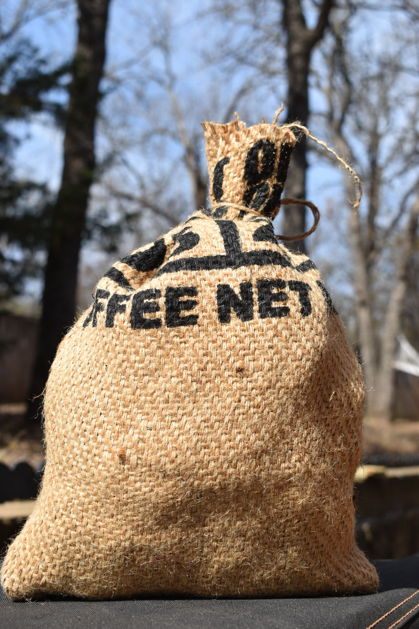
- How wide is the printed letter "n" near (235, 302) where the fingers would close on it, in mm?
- 24 mm
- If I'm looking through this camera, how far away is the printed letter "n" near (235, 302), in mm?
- 536 mm
